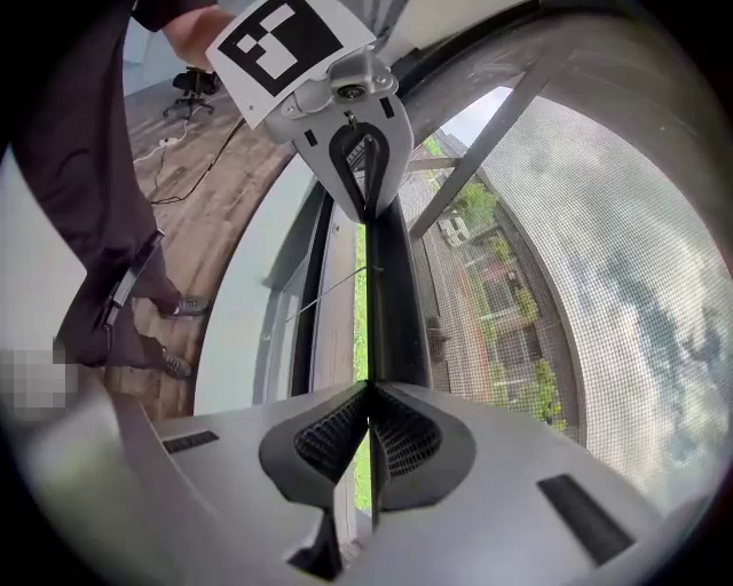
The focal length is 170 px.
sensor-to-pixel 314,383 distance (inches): 9.1
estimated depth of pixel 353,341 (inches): 14.4
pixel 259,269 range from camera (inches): 39.9
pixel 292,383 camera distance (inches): 8.8
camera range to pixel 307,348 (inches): 9.7
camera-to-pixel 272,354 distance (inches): 37.2
